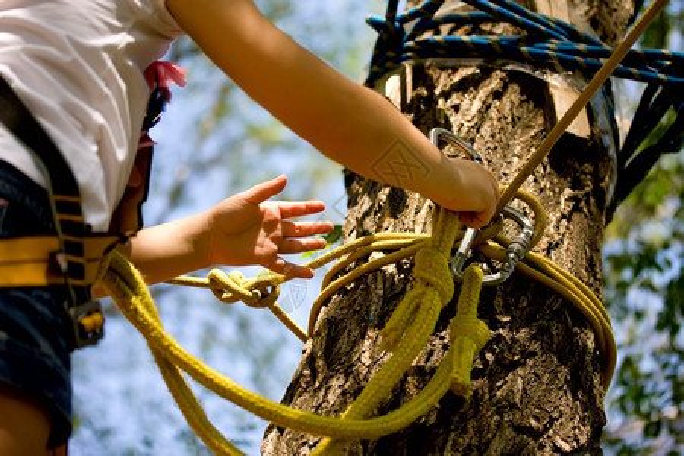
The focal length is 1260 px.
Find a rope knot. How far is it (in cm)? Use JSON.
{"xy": [240, 289], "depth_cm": 132.7}
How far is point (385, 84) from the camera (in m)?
1.47
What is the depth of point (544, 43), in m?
1.39
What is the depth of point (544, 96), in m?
1.39
